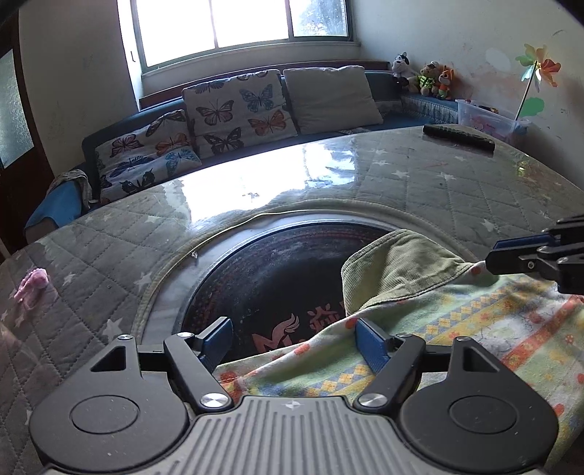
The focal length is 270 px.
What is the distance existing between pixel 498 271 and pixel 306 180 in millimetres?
260

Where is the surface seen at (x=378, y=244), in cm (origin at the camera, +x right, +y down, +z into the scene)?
(6.9, -0.9, 21.4)

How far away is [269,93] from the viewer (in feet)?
4.684

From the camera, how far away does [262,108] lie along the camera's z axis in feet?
4.739

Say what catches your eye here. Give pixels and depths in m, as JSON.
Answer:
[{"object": "black remote", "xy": [458, 137], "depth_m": 0.449}, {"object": "patterned yellow-green garment", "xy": [456, 329], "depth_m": 0.140}, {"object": "quilted grey table cover", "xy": [456, 186], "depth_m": 0.310}]

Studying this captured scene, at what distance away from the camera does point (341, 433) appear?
47 millimetres

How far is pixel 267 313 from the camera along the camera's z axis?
198 millimetres

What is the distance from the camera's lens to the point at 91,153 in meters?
1.247

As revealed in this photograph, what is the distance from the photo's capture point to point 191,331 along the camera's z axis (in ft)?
0.628

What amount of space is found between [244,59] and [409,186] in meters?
2.352

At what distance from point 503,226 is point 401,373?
0.273m

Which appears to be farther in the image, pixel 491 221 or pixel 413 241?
pixel 491 221

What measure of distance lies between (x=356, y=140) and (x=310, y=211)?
0.254 m

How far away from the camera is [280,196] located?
1.063 feet

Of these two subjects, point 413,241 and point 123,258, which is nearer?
point 413,241

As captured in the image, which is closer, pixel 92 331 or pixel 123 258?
pixel 92 331

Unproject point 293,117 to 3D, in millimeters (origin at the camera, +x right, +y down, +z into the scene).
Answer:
(-6, -885, 1568)

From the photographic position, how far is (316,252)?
24.2cm
